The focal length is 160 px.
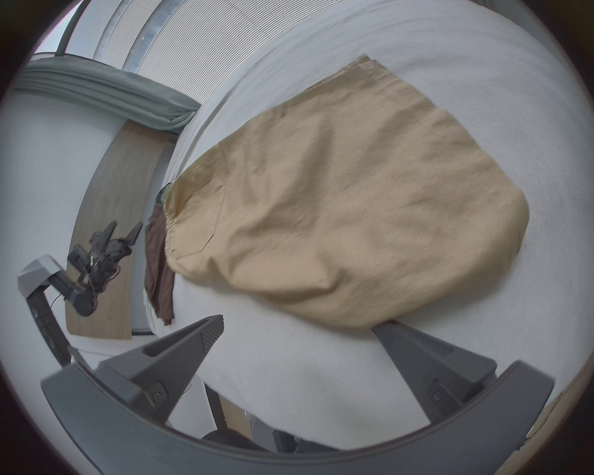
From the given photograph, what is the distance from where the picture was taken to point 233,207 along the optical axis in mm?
178

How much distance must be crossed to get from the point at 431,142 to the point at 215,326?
0.186 metres

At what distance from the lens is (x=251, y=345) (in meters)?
0.162

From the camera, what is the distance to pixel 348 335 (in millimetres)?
110

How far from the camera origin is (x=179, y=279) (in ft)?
1.089

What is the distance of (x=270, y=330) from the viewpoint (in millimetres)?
151

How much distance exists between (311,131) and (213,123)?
0.496 meters

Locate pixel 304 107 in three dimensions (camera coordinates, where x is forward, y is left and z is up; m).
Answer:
(0.141, -0.009, 0.139)

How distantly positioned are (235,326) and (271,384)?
84mm

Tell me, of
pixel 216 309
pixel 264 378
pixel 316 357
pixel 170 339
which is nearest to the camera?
pixel 170 339

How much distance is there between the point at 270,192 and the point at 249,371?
0.211 m

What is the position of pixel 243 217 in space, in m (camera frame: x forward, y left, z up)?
(0.154, 0.053, 0.021)

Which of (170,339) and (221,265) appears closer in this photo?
(170,339)

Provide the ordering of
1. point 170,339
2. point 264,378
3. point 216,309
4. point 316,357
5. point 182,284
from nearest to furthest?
point 170,339 → point 316,357 → point 264,378 → point 216,309 → point 182,284

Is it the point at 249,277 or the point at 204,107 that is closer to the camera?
the point at 249,277

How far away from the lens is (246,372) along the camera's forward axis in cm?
16.1

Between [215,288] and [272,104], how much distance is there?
317 mm

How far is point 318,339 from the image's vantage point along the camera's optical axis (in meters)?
0.122

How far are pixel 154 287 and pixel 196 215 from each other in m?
0.373

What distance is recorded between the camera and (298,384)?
0.400 feet

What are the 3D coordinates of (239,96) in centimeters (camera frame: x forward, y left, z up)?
(35.8, 16.8, 41.9)

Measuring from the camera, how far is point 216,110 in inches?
17.57

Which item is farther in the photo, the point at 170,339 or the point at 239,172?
the point at 239,172
